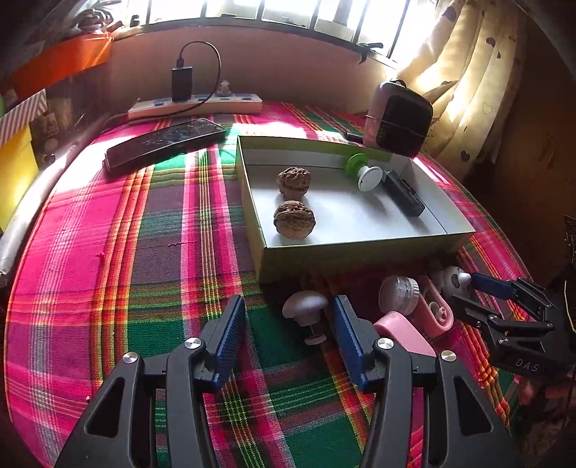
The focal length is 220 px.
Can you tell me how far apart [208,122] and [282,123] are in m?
0.132

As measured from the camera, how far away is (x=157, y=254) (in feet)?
0.447

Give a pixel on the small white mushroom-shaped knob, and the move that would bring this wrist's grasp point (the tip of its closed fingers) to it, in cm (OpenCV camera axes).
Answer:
[306,306], offset (1.0, -0.3, -2.0)

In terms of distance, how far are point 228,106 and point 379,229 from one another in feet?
1.094

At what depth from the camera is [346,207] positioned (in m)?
0.208

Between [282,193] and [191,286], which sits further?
[282,193]

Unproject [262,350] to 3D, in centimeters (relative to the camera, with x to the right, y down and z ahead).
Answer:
(-1.4, 5.9, 11.2)

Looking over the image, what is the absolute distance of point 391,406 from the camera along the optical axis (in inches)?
1.78

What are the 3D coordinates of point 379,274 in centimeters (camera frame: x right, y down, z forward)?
(7.2, 2.3, 16.3)

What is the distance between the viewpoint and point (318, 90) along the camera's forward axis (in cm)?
49.2

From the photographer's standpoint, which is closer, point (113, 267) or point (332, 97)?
point (113, 267)

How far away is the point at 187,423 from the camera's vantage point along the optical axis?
0.040 metres

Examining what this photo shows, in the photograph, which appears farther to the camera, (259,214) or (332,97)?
(332,97)

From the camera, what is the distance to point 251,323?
0.398ft

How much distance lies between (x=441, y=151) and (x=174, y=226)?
35.24 inches

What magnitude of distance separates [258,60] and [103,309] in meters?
0.571

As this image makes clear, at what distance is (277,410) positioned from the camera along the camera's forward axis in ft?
0.300

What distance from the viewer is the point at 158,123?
287 mm
